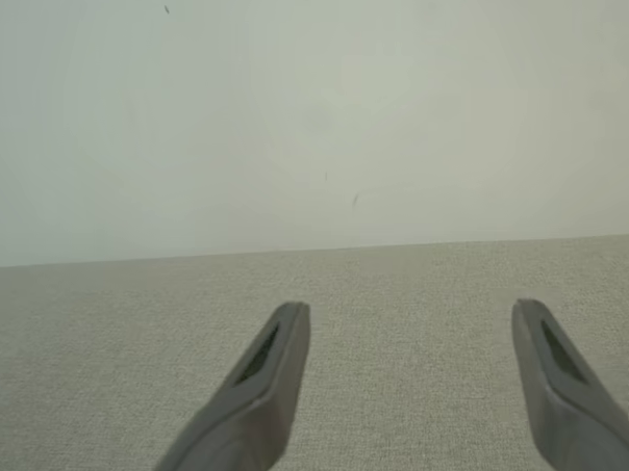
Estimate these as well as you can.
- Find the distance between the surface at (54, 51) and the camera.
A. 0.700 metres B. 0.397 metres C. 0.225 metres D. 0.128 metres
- A. 0.700 metres
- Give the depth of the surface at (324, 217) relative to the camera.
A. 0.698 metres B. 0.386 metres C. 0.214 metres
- A. 0.698 metres
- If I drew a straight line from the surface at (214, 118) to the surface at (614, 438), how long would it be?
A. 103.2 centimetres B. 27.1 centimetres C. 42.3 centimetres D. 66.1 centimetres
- D. 66.1 centimetres
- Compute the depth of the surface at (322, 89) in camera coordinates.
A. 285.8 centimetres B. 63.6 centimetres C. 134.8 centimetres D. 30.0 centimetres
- B. 63.6 centimetres
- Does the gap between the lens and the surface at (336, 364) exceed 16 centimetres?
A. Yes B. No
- A. Yes
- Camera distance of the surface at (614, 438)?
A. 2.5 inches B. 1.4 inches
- A. 2.5 inches
